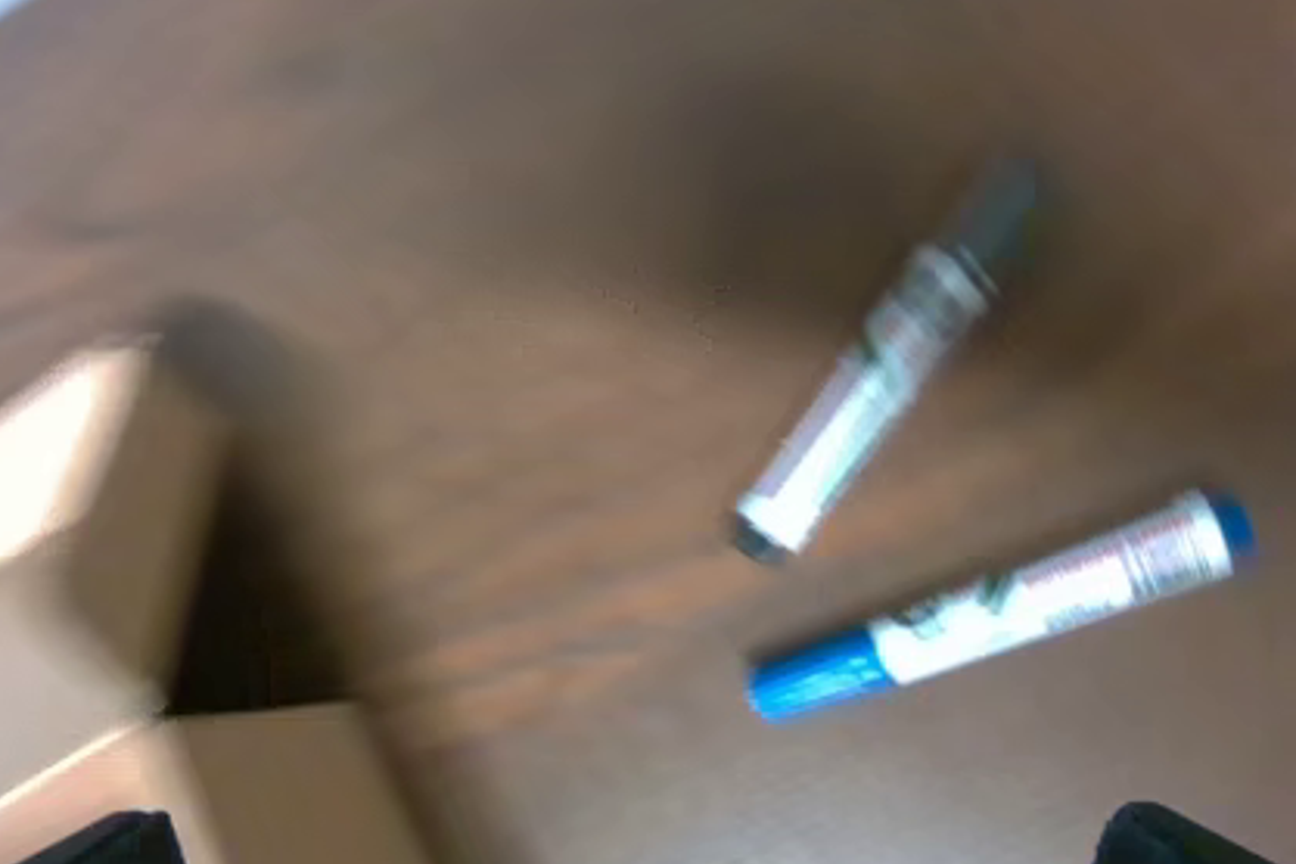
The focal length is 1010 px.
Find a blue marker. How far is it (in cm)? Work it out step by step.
Pixel: (1179, 548)
Edges: (749, 688), (1248, 522)
Span in the image = √((1248 - 749)² + (688 - 522)²) = 526 px
Physical span ≈ 13.9 cm
Distance from the camera = focal length · physical span / span in the image = 1010 · 13.9 / 526 = 26.7 cm
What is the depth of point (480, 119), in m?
0.34
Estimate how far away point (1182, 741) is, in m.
0.27
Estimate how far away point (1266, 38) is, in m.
0.29
